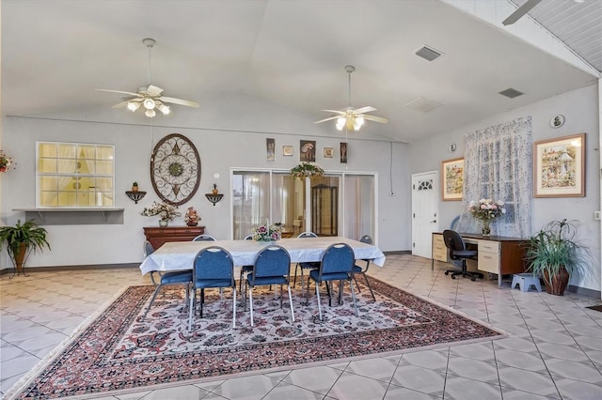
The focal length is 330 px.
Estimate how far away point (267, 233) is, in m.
4.195
